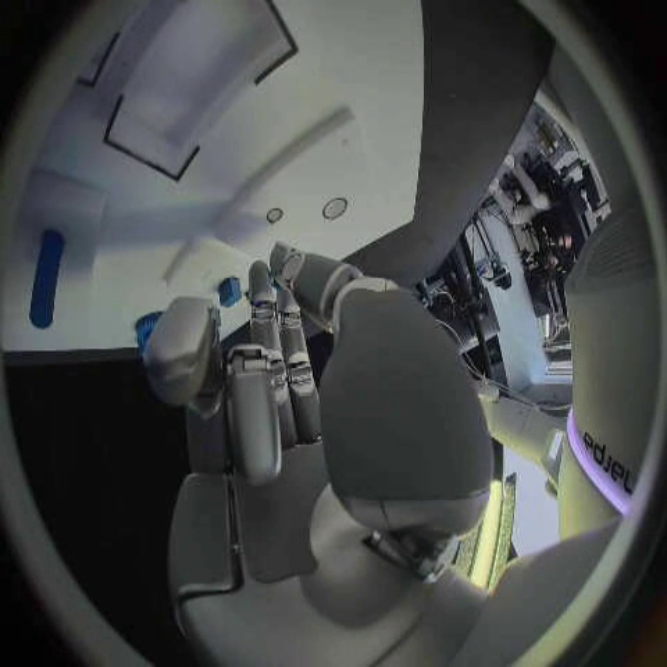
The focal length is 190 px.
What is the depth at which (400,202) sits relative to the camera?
171 mm

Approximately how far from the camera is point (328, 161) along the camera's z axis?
0.10 meters

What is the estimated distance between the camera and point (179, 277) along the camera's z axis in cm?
13.1

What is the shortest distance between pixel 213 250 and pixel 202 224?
0.084 feet

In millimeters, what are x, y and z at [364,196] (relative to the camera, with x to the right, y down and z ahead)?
(31, -96, 146)

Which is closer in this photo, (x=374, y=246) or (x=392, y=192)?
(x=392, y=192)

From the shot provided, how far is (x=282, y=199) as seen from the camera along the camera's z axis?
4.45 inches

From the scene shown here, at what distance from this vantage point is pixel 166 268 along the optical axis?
11.5 cm

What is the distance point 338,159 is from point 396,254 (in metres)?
0.24

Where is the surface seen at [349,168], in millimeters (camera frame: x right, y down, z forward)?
(14, -93, 112)

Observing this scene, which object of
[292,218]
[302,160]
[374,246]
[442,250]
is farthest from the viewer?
[442,250]

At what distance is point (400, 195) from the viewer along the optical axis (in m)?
0.16

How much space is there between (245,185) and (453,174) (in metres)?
0.21

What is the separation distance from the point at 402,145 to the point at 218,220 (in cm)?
14.1

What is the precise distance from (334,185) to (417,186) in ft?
0.33

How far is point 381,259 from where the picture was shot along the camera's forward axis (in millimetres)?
302

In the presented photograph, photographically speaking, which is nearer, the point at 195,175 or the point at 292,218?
the point at 195,175

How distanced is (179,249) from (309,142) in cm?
11.1

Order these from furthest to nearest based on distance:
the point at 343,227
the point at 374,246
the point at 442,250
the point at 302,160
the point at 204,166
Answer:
1. the point at 442,250
2. the point at 374,246
3. the point at 343,227
4. the point at 302,160
5. the point at 204,166

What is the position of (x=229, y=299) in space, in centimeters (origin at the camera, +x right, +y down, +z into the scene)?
(-9.6, -2.6, 16.4)

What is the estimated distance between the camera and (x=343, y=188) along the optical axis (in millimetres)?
126

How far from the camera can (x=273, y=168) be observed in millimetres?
92
